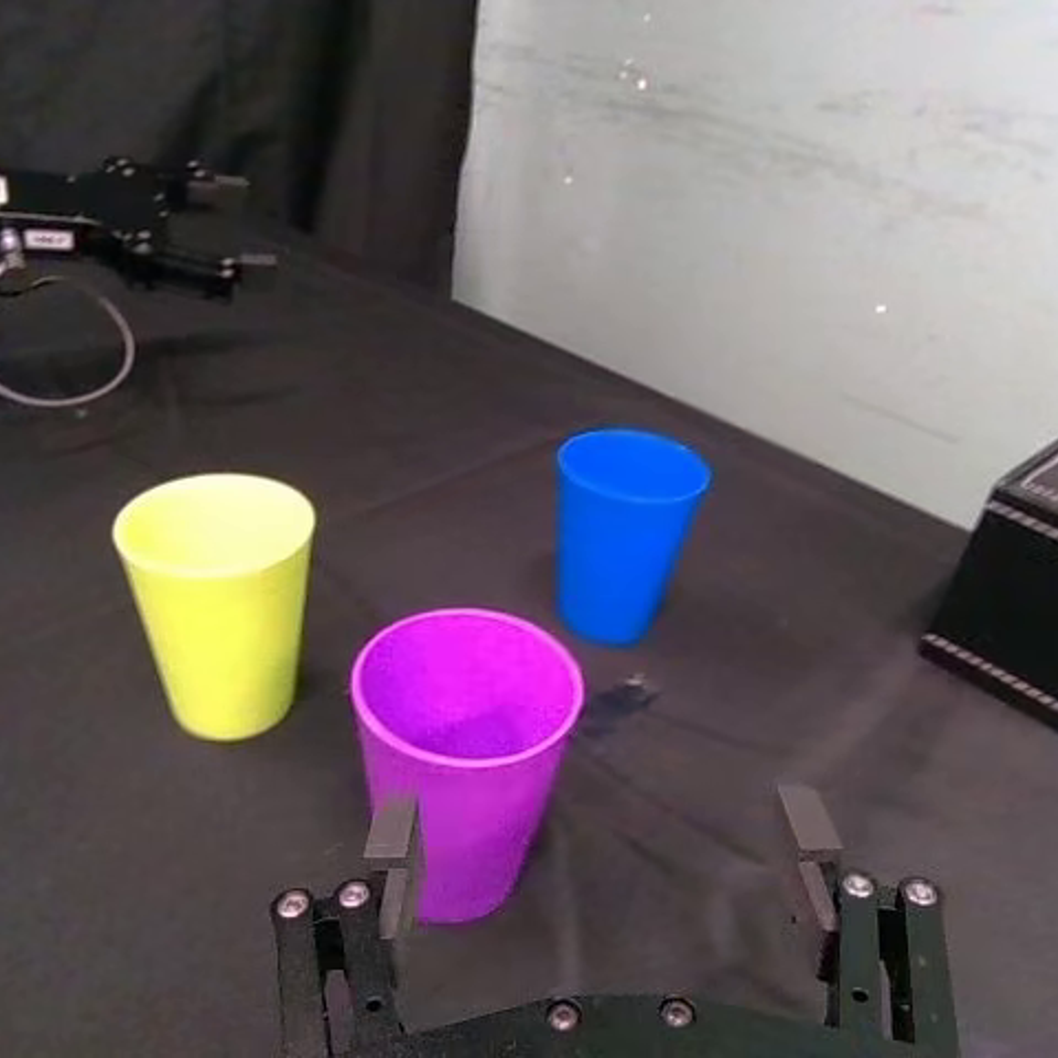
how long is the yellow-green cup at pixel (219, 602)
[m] 0.094 metres
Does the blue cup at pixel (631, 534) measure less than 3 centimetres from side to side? no
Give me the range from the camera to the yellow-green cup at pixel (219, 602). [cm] 27.1 centimetres
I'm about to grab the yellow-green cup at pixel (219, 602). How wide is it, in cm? 5.6 centimetres
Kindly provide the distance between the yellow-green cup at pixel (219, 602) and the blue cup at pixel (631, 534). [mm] 160 millimetres
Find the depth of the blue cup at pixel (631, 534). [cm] 35.1 centimetres
